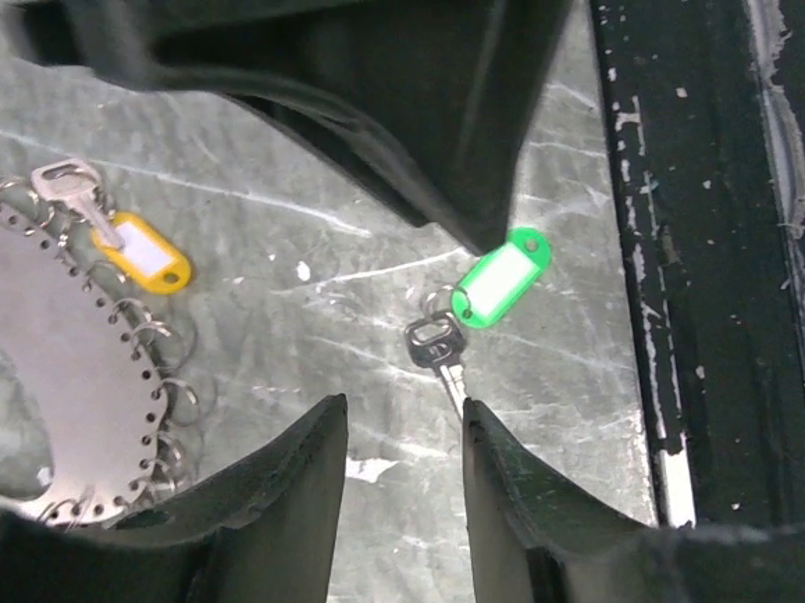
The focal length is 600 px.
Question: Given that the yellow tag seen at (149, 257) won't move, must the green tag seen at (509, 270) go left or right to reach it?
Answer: left

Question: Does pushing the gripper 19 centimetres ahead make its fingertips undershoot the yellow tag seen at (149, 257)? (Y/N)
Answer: N

